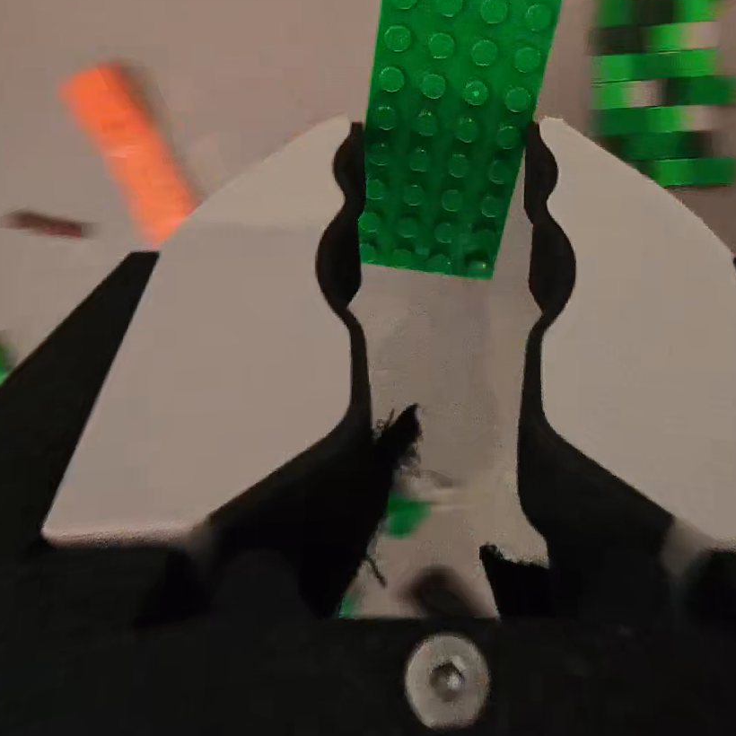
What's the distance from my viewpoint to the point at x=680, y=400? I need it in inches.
Approximately 3.0 inches.
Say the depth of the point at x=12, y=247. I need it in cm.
It's roughly 25.0 centimetres from the lens.
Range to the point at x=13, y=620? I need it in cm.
Around 6.6 centimetres.
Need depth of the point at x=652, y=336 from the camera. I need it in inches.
The point at x=652, y=336 sits about 3.2 inches away.
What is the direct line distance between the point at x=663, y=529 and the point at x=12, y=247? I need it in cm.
Best guess: 23.9 centimetres.
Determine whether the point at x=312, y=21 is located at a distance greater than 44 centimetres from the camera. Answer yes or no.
no
